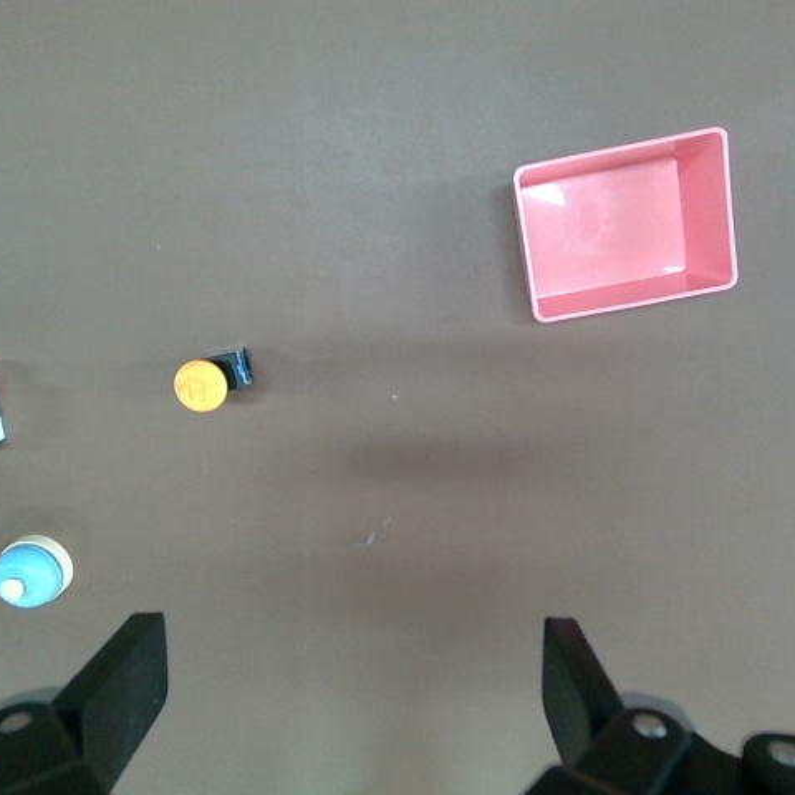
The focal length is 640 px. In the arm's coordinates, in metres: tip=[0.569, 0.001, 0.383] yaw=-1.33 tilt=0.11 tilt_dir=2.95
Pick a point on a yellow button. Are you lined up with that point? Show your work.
Yellow button: pixel (202, 388)
Going straight down, the gripper lands at: (406, 373)
Offset right in the picture: about -0.147 m
Offset up in the picture: about 0.003 m
Picture right, in the arm's axes = (cos(yaw), sin(yaw)) = (cos(-1.33), sin(-1.33)) = (0.238, -0.971)
Picture up, in the arm's axes = (-sin(yaw), cos(yaw)) = (0.971, 0.238)
Move = offset right * picture right + offset up * picture up = -0.147 * (0.238, -0.971) + 0.003 * (0.971, 0.238) = (-0.032, 0.143) m
Goal = tip + move = (0.569, 0.001) + (-0.032, 0.143) = (0.537, 0.144) m
Length of the move = sqrt((-0.032)^2 + 0.143^2) = 0.147 m
Lined up (within 0.02 m)? 0.147 >= 0.02, so no
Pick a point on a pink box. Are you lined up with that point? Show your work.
Pink box: pixel (625, 224)
Going straight down, the gripper lands at: (406, 373)
Offset right in the picture: about 0.174 m
Offset up in the picture: about 0.121 m
Picture right, in the arm's axes = (cos(yaw), sin(yaw)) = (cos(-1.33), sin(-1.33)) = (0.238, -0.971)
Picture up, in the arm's axes = (-sin(yaw), cos(yaw)) = (0.971, 0.238)
Move = offset right * picture right + offset up * picture up = 0.174 * (0.238, -0.971) + 0.121 * (0.971, 0.238) = (0.159, -0.140) m
Goal = tip + move = (0.569, 0.001) + (0.159, -0.140) = (0.728, -0.139) m
Length of the move = sqrt(0.159^2 + (-0.140)^2) = 0.212 m
Lined up (within 0.02 m)? 0.212 >= 0.02, so no
